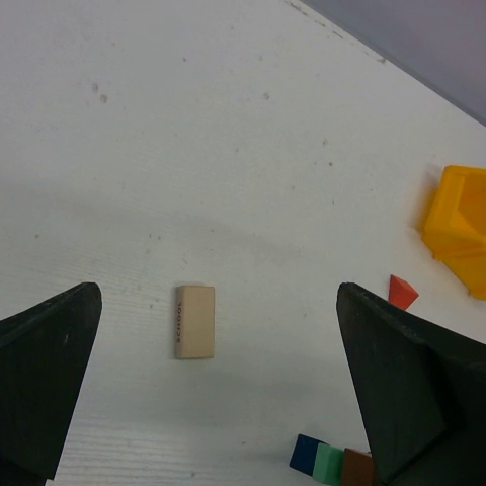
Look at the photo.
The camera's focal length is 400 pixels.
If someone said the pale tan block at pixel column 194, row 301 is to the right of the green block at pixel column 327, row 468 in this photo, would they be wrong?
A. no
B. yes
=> B. yes
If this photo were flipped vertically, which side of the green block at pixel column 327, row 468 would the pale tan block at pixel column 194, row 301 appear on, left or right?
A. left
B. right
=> A. left
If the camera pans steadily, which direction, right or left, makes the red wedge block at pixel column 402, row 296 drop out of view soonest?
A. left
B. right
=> A. left
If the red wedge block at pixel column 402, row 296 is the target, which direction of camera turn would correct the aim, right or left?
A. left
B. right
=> B. right
